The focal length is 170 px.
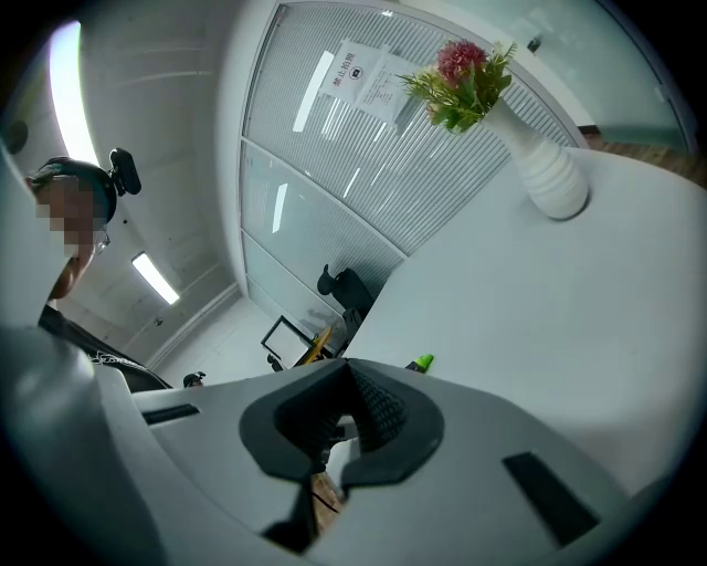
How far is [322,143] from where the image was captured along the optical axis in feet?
2.79

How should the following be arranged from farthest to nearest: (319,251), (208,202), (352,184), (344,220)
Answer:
(208,202) > (319,251) > (344,220) > (352,184)

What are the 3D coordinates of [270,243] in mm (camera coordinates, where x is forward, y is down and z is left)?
(1827, -422, 961)

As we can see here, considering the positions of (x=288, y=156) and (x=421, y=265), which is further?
(x=288, y=156)

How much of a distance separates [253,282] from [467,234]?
336.9 centimetres

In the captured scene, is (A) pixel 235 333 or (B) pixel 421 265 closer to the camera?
(B) pixel 421 265

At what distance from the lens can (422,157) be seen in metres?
0.68

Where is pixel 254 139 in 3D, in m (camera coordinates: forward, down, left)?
(1.030, -1.164, 0.809)

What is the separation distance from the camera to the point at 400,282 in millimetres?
842

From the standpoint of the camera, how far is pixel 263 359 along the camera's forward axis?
3.23 meters

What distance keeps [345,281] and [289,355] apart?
102.6cm

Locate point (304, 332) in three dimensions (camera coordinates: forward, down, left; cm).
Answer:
(308.6, 101.5, 92.0)

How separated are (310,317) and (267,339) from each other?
3.005 ft

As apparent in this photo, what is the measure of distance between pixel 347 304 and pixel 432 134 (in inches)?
51.51

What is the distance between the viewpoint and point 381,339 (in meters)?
0.55

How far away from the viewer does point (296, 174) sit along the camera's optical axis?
1055 millimetres

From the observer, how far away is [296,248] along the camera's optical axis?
1.62 m

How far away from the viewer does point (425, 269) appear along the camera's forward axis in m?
0.64

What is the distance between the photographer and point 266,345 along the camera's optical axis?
1622 millimetres

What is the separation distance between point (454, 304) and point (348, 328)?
1.13 meters

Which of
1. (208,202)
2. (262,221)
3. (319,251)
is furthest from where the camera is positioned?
(208,202)

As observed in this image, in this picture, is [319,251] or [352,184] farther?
[319,251]

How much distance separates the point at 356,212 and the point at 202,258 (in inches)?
155.59
